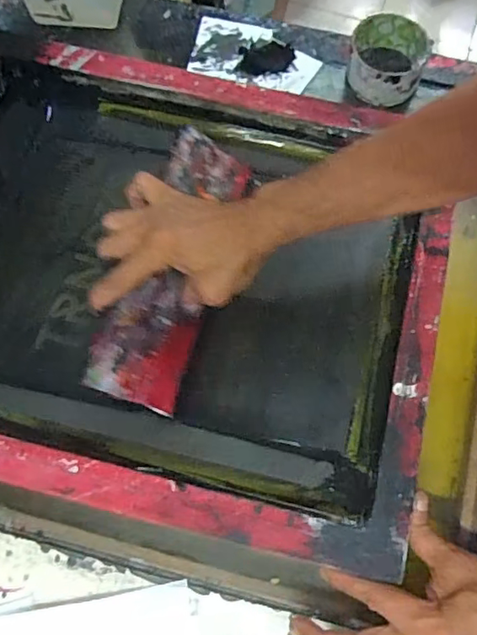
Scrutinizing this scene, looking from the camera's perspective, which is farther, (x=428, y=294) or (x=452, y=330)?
(x=452, y=330)

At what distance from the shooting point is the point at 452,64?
0.564 meters

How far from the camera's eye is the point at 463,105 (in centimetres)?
34.9

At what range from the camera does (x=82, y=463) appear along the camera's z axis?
0.427 m

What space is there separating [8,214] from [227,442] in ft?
0.969

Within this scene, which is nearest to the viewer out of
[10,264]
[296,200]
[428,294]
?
[296,200]

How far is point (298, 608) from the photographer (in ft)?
1.393

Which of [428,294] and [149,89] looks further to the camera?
[149,89]

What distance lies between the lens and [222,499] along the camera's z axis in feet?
1.356

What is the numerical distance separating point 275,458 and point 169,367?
11.5cm

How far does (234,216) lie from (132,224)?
80mm

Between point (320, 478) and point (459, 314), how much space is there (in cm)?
21.9

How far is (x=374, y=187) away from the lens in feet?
1.269

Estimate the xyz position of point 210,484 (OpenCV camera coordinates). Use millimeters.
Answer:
(-19, 132, 447)

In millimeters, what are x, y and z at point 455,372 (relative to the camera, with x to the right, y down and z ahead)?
(218, 53, 519)

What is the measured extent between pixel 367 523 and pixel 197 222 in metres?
0.259

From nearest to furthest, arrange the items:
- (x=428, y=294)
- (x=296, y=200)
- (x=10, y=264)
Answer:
(x=296, y=200) → (x=428, y=294) → (x=10, y=264)

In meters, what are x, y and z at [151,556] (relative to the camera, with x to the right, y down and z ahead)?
(-0.064, 0.184, 0.443)

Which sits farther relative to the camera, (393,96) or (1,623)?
(393,96)

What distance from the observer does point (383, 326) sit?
1.563 feet

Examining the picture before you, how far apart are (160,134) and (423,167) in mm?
289

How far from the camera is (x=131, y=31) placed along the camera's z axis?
60.1cm

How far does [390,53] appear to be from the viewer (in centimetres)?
56.7
